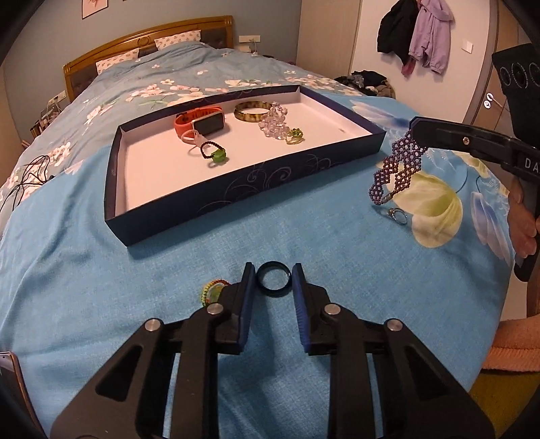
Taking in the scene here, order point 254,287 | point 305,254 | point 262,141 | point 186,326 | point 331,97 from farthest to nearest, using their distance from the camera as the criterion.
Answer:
point 331,97 → point 262,141 → point 305,254 → point 254,287 → point 186,326

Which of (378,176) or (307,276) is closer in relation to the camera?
(307,276)

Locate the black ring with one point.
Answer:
(273, 279)

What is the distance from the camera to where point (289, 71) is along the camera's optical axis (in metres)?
0.889

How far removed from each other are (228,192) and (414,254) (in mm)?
160

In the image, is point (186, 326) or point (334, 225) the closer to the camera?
point (186, 326)

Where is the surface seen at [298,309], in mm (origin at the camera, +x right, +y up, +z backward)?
(12, -42, -89)

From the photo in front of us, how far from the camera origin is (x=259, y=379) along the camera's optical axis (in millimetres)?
87

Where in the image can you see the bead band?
(398,168)

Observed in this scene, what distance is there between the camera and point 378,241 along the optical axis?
149mm

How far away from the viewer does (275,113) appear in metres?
0.238

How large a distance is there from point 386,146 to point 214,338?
0.988 feet

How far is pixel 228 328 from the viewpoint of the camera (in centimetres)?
7.2

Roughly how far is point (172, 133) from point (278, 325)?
253mm

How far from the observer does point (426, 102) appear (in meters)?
1.064

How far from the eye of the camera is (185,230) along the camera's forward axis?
14.5 centimetres

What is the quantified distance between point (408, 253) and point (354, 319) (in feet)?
0.356

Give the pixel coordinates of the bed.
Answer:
(101, 304)

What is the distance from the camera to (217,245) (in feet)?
0.459

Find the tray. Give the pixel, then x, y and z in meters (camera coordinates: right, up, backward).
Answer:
(236, 188), at (-0.028, 0.022, -0.155)

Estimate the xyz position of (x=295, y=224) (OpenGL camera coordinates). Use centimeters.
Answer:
(1.7, -0.5, -15.6)
